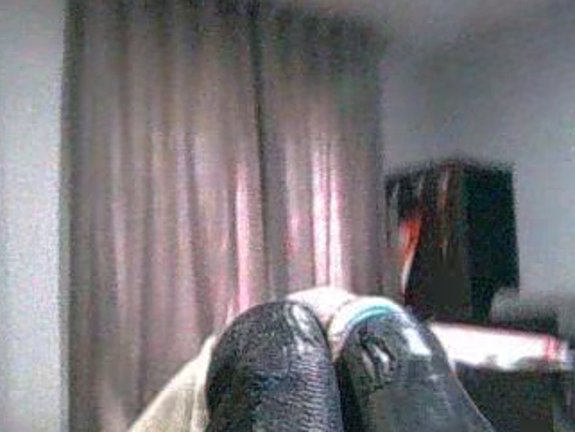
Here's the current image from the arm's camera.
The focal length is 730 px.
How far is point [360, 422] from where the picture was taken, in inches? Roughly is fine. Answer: In camera coordinates, point [360, 422] has a depth of 3 in.
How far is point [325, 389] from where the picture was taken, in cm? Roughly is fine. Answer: Relative to the camera, point [325, 389] sits at a depth of 7 cm.
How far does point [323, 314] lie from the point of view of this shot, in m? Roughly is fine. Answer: Looking through the camera, point [323, 314] is about 0.09 m away.
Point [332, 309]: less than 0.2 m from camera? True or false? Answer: True.
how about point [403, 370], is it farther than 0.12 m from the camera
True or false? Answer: False.
